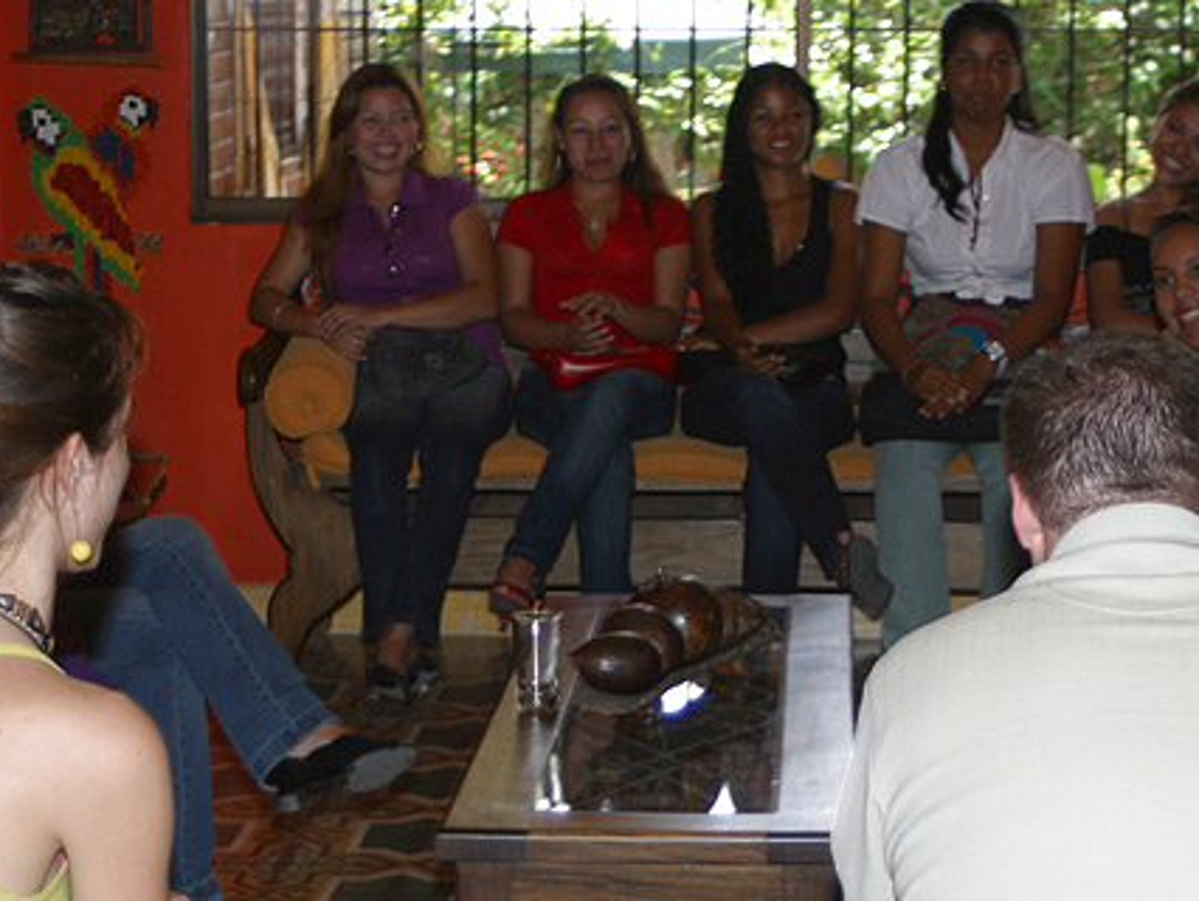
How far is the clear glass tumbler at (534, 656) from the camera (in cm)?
289.3
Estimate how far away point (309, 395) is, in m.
4.762
